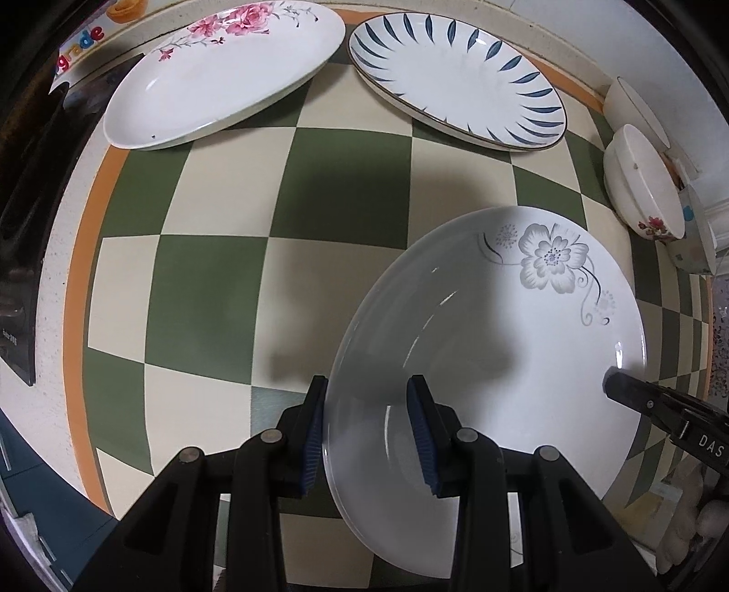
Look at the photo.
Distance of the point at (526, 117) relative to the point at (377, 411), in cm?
Around 24.2 cm.
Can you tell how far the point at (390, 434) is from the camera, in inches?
4.9 in from the camera.
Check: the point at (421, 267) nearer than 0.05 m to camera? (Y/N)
N
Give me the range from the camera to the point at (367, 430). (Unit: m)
0.115 m, roughly.
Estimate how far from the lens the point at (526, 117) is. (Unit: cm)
16.0 cm from the camera.
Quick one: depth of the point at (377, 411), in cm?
It's roughly 12.0 cm from the lens.
